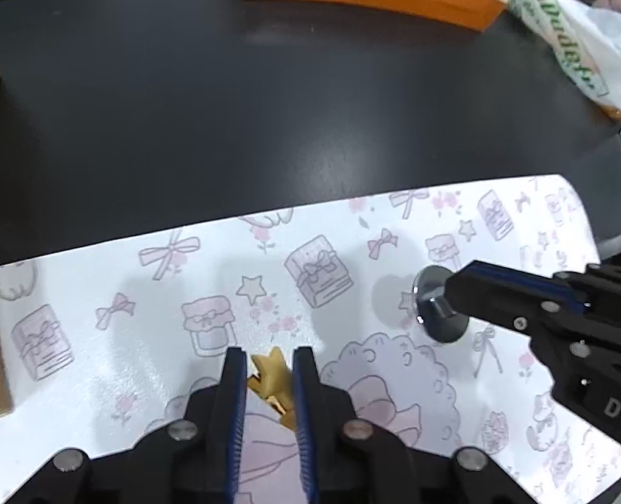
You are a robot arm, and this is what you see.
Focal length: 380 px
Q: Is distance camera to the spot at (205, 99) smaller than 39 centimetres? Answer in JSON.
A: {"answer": true}
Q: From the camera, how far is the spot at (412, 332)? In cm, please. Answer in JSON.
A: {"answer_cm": 26.6}
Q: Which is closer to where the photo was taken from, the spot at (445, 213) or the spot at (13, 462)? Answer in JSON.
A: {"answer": "spot at (13, 462)"}
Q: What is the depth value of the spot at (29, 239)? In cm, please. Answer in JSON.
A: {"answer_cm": 20.3}
